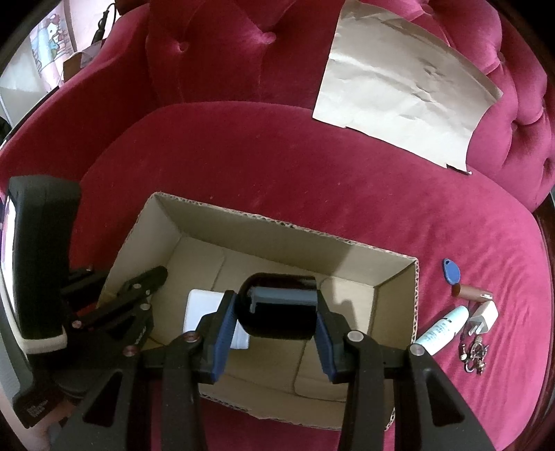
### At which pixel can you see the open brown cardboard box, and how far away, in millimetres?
312,239, 141 millimeters

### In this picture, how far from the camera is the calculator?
I can't spot any calculator.

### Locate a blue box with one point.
This photo doesn't show any blue box.

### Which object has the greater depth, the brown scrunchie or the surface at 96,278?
There isn't a brown scrunchie in this view.

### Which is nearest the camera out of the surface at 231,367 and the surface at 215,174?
the surface at 231,367

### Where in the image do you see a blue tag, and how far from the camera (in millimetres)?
451,272, 181 millimeters

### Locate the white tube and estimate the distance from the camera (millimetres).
442,328, 144 millimeters

